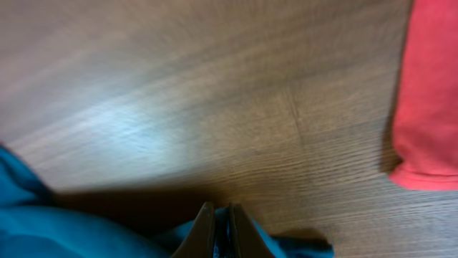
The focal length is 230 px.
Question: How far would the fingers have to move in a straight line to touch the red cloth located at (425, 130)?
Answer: 189 mm.

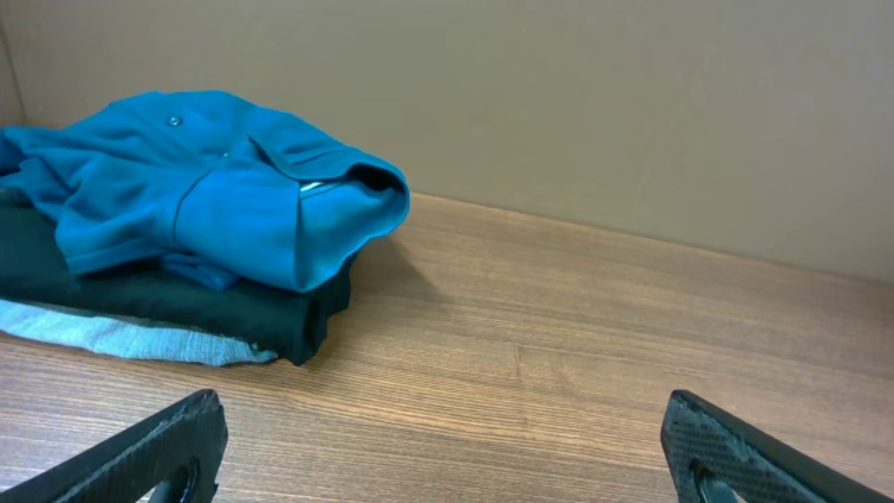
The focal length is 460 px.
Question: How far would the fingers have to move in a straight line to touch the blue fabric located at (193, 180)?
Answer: 290 mm.

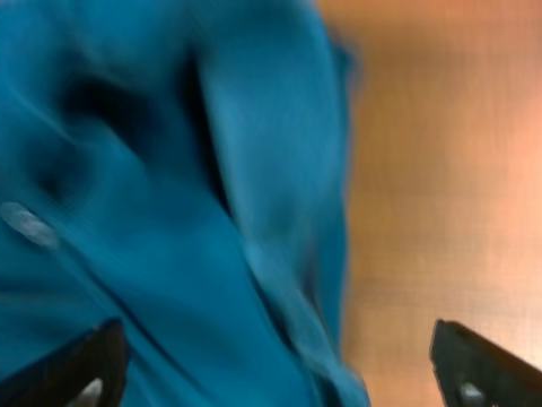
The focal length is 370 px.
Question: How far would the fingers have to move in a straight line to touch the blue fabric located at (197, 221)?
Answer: 108 mm.

